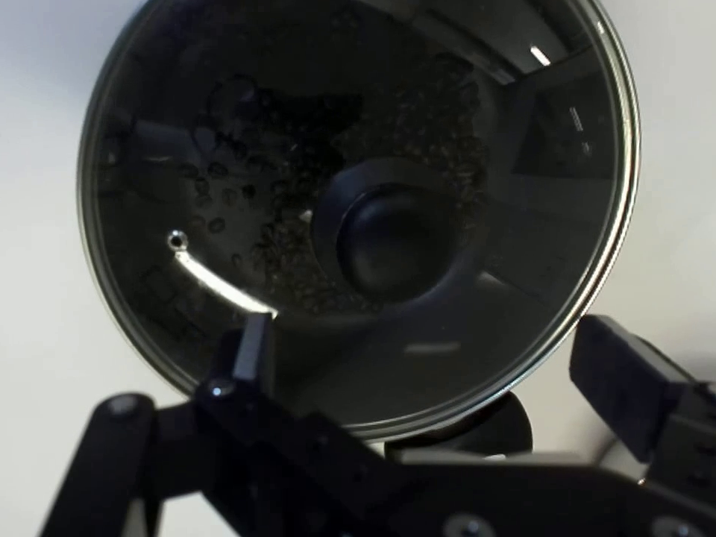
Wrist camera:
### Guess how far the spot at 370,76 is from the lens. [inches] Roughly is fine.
The camera is 13 in from the spot at 370,76.

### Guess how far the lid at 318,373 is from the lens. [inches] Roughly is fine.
The camera is 14 in from the lid at 318,373.

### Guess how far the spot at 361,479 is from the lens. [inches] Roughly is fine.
The camera is 3 in from the spot at 361,479.

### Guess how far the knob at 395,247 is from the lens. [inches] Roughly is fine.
The camera is 8 in from the knob at 395,247.

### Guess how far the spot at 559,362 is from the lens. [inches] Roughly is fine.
The camera is 18 in from the spot at 559,362.

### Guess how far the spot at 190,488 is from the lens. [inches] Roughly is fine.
The camera is 4 in from the spot at 190,488.

